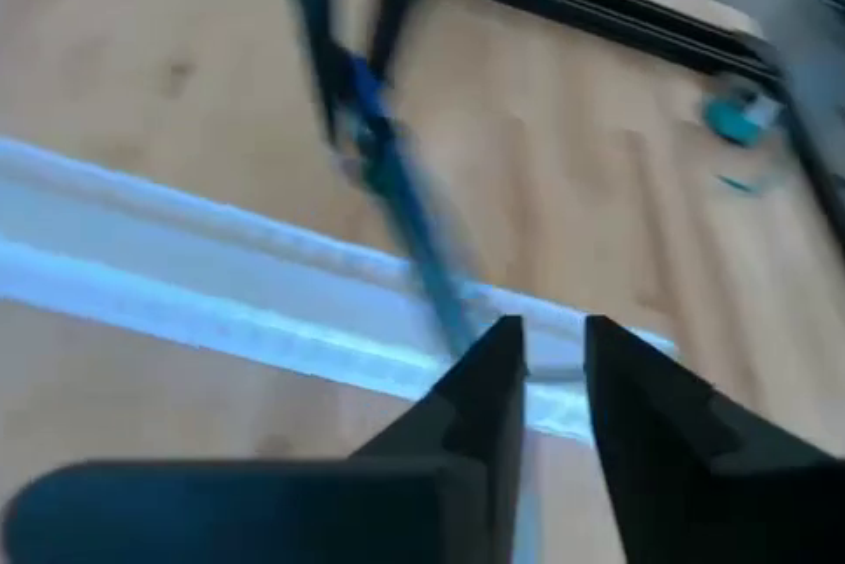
If the end effector travels 67 mm straight along where it's pointed, does it stop short of the white strip seen at x=77, y=240? yes
How much lateral travel brings the tool tip in line with the white strip seen at x=77, y=240? I need it in millimetres. left 212 mm
